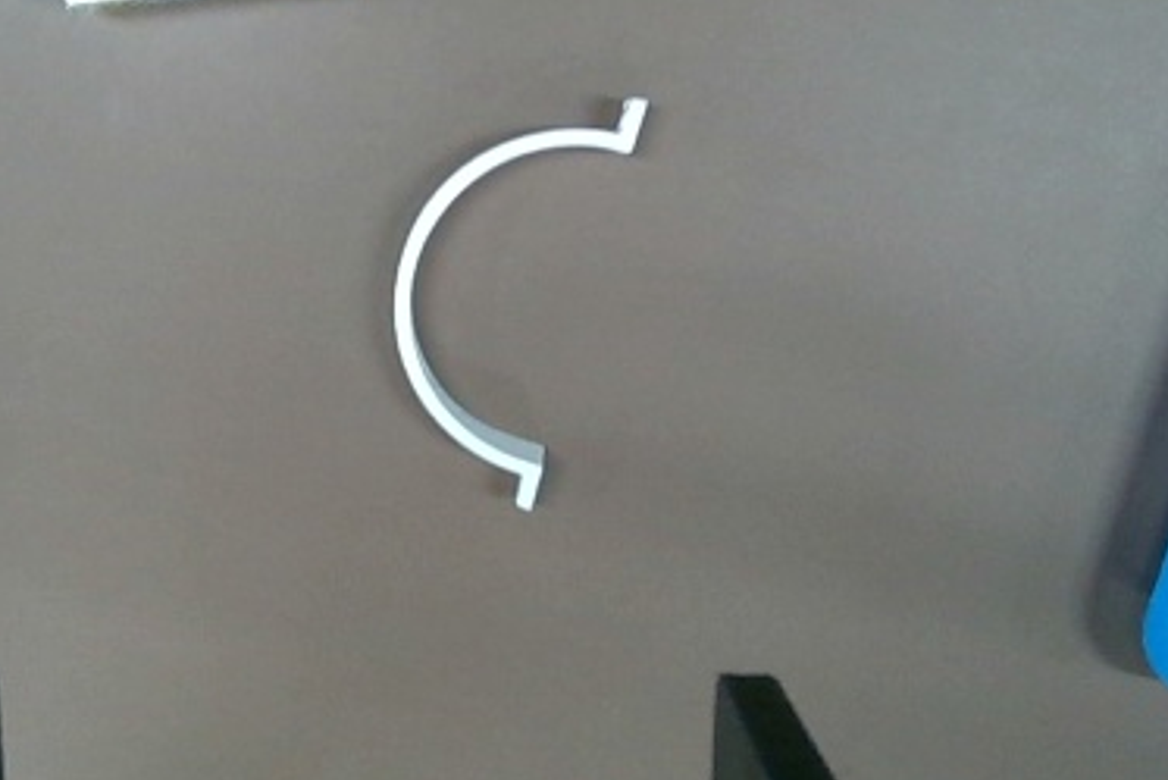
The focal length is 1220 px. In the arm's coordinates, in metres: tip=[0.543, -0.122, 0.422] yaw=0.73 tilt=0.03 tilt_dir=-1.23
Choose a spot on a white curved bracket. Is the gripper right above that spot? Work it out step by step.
White curved bracket: at (496, 446)
Where the gripper would land: (424, 302)
Offset right in the picture ≈ 0.033 m
Offset up in the picture ≈ -0.068 m
Picture right, in the arm's axes = (cos(yaw), sin(yaw)) = (cos(0.73), sin(0.73)) = (0.745, 0.667)
Picture up, in the arm's axes = (-sin(yaw), cos(yaw)) = (-0.667, 0.745)
Move = offset right · picture right + offset up · picture up = 0.033 · (0.745, 0.667) + (-0.068) · (-0.667, 0.745) = (0.070, -0.029) m
New position = tip + move = (0.543, -0.122) + (0.070, -0.029) = (0.613, -0.151) m
Distance to move = √(0.070² + (-0.029)²) = 0.076 m
Lined up (within 0.02 m)? 0.076 ≥ 0.02, so no
